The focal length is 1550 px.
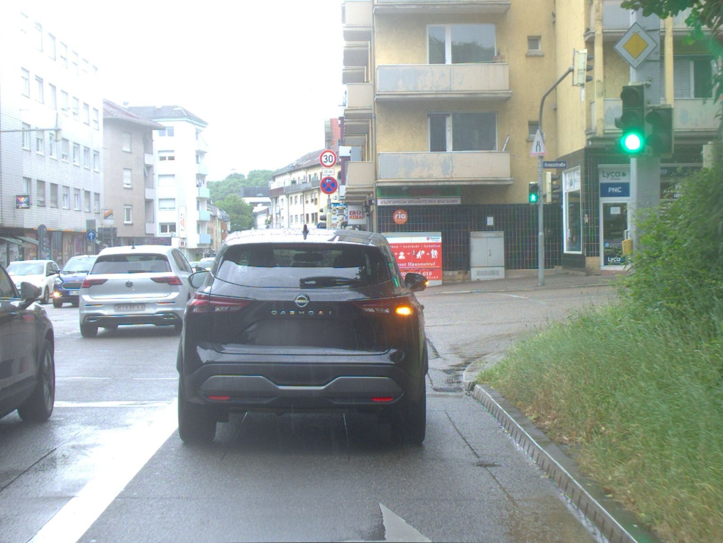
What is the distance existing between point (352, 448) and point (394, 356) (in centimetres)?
68

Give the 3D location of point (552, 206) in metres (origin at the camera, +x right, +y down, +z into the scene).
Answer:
(5.33, -1.81, 43.19)

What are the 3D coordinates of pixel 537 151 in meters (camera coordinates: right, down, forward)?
(5.92, -4.01, 52.30)

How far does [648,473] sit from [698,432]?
0.41 meters

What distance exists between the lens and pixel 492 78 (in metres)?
51.0

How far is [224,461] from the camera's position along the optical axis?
34.6ft

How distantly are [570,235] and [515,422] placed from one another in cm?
4004

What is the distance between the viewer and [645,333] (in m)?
12.4

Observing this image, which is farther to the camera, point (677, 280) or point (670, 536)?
point (677, 280)

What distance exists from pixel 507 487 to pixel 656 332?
2.86 metres

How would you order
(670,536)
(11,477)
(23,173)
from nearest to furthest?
(670,536)
(11,477)
(23,173)

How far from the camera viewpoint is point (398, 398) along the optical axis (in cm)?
1053

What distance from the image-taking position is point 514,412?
13.1 meters

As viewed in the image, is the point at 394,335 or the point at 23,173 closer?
the point at 394,335

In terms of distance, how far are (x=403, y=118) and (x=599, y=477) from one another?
43.4 m

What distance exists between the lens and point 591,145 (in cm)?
4790

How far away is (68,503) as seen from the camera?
8917 mm

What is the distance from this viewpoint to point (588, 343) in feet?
40.5

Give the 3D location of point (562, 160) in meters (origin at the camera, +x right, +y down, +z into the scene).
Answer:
(5.59, -3.07, 43.15)

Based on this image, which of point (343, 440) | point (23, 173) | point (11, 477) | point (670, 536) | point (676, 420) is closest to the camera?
point (670, 536)

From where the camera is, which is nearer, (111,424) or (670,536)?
(670,536)

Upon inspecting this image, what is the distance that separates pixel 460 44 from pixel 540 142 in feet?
13.9

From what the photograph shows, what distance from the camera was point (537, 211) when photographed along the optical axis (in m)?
52.3
